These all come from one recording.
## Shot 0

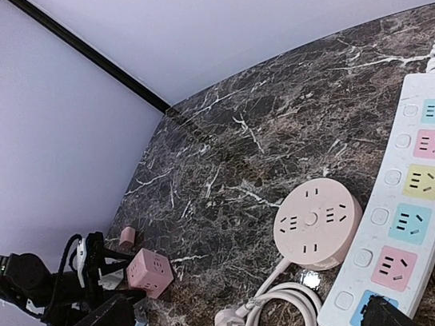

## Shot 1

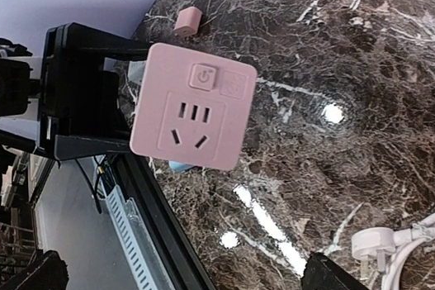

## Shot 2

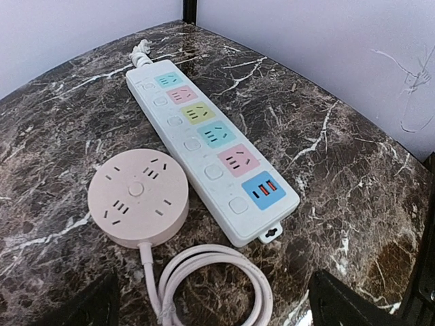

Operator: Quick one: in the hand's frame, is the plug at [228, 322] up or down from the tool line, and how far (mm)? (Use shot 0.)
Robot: Down by 188 millimetres
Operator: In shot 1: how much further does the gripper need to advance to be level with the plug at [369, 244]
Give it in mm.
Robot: 52 millimetres
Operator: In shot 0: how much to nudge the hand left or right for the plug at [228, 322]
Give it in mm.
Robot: Left by 24 millimetres
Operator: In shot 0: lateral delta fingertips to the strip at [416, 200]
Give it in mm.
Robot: Right by 150 millimetres
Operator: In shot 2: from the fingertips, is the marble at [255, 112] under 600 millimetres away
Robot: Yes
